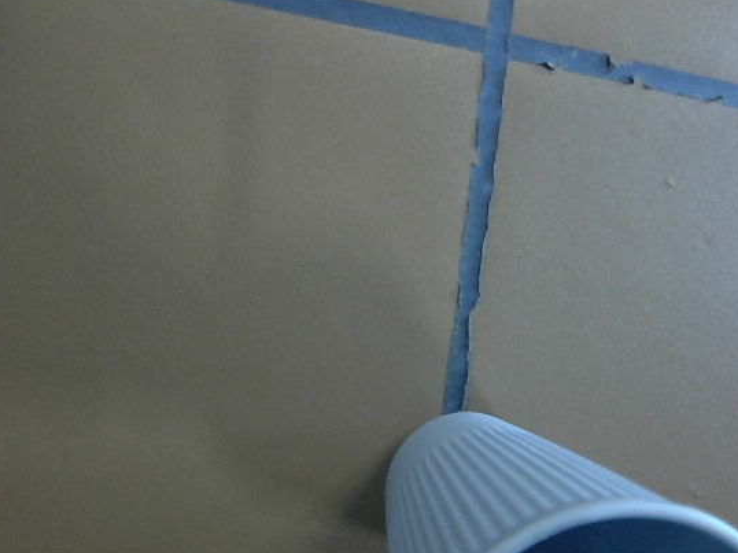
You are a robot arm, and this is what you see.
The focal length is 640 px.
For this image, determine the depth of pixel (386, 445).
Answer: 22.9 cm
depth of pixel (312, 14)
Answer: 22.6 cm
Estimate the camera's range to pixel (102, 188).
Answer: 21.0 cm
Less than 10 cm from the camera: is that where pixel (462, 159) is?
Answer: no
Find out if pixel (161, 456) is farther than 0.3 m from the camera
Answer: no
